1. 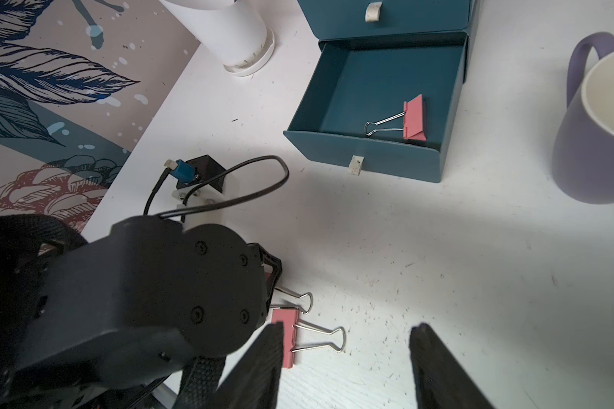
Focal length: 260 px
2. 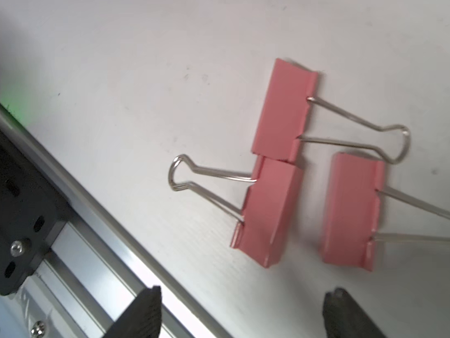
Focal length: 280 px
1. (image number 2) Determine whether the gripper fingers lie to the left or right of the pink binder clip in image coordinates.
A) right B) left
B) left
